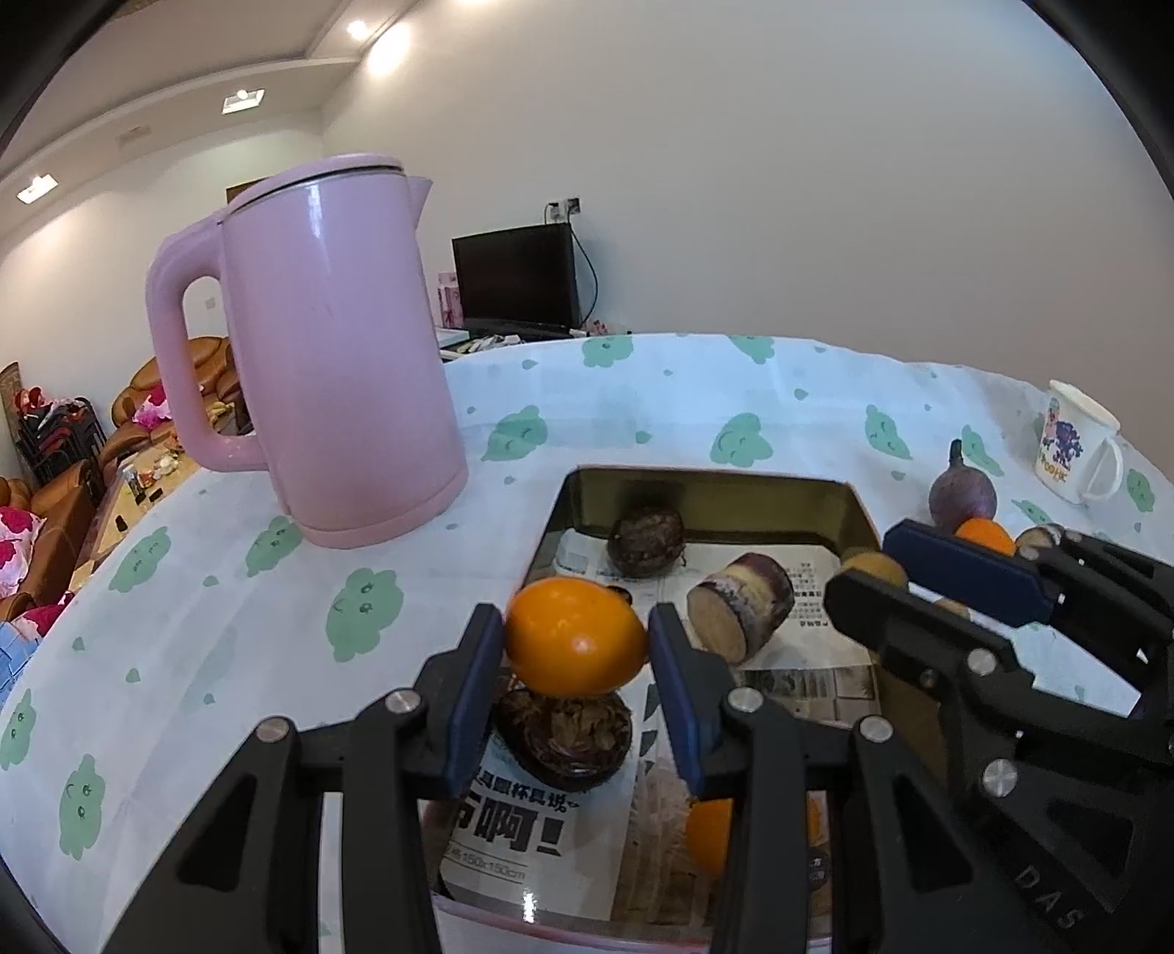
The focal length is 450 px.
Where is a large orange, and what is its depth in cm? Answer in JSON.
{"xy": [572, 634], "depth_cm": 10.8}
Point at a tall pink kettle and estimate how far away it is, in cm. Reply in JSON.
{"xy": [312, 256], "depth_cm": 17.6}
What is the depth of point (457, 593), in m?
0.22
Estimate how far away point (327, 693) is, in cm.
16.5
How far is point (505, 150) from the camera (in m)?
1.56
